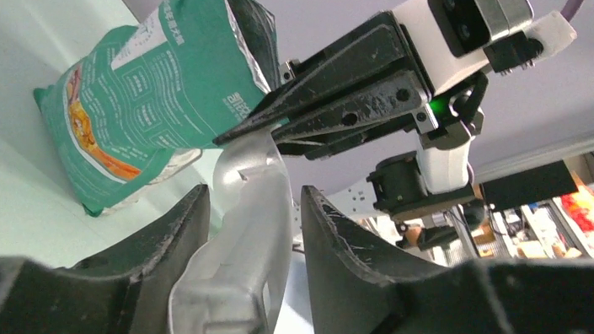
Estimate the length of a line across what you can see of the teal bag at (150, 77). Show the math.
Real size: about 18.0 cm
Endpoints: (112, 29), (207, 148)
Apparent size = sqrt((207 - 112)^2 + (148 - 29)^2) = 152 px
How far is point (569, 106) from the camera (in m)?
0.767
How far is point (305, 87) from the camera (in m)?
0.222
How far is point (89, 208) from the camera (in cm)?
53.0
